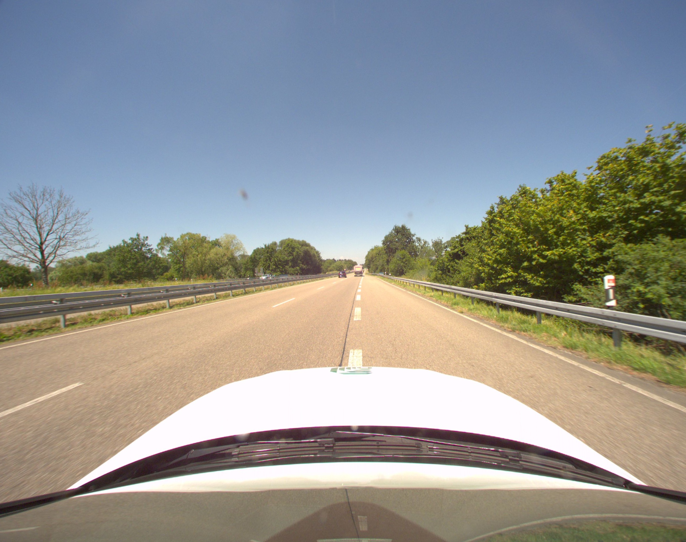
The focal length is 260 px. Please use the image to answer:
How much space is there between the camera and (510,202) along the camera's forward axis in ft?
38.5

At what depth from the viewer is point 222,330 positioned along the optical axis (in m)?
6.90

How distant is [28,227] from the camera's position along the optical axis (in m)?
23.7

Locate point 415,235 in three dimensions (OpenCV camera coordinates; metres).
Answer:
(15.73, -7.79, 59.96)

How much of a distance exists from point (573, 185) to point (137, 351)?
44.7 ft

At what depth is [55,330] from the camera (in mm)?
7022

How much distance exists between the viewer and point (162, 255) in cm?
4610

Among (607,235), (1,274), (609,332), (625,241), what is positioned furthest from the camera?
(1,274)

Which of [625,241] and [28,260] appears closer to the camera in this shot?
[625,241]

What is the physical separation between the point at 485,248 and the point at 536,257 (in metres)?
2.64

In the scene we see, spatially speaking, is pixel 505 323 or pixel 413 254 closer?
pixel 505 323

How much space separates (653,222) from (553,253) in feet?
7.26

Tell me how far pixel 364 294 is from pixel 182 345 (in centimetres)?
1241

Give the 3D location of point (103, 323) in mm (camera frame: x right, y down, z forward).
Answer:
(-7807, 1713, 8208)

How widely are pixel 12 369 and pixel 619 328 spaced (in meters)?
10.4

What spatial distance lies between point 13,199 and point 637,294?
128 feet

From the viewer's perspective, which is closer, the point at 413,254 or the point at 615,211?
the point at 615,211

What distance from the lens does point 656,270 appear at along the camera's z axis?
582 cm

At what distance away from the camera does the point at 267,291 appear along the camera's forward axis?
21656mm

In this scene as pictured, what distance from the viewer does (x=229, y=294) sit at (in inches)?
741

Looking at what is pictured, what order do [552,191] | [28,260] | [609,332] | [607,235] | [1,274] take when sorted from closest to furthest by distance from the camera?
[609,332], [607,235], [552,191], [28,260], [1,274]

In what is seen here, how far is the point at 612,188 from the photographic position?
8044mm

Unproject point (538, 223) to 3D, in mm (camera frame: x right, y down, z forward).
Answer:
(7366, -1759, 9897)
